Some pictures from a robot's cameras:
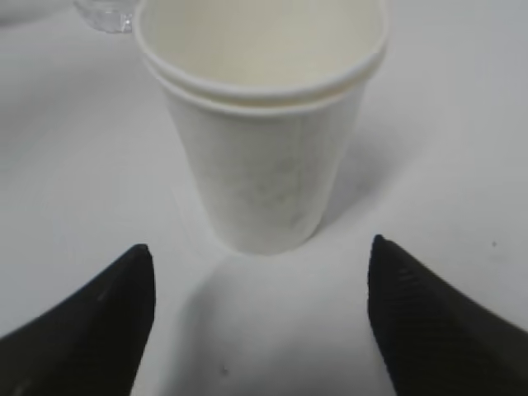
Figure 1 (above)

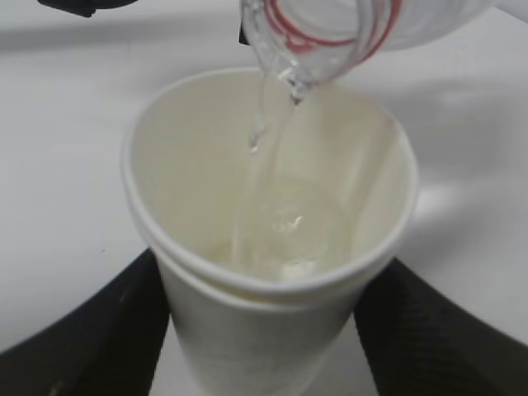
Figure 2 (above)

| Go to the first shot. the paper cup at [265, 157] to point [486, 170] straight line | 137 millimeters |
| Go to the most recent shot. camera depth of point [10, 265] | 204 millimeters |
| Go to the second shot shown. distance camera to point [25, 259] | 207 millimeters |
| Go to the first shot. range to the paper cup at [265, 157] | 120 millimeters |
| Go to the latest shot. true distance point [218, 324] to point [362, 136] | 62 millimeters |
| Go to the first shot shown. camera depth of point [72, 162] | 207 millimeters |
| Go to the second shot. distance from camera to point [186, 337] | 115 millimeters |
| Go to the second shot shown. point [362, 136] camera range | 113 millimeters |
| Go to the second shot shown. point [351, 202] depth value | 122 millimeters |
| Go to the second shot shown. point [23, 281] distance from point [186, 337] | 126 millimeters |
